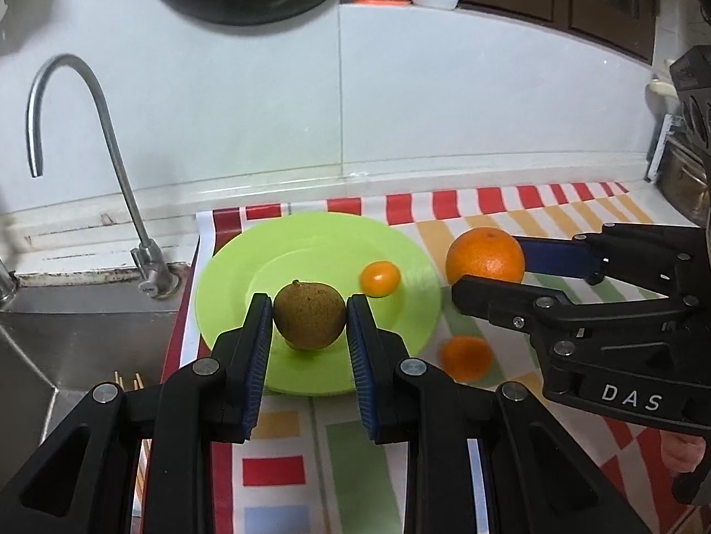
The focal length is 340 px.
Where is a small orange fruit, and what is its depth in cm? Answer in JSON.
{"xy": [379, 278], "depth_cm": 28.3}
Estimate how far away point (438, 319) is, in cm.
25.2
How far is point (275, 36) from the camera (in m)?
0.30
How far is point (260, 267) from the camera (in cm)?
33.0
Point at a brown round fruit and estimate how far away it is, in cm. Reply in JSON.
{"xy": [309, 314], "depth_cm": 11.2}
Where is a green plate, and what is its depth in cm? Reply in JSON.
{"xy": [230, 284], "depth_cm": 30.7}
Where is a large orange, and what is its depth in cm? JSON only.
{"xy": [484, 257], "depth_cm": 13.5}
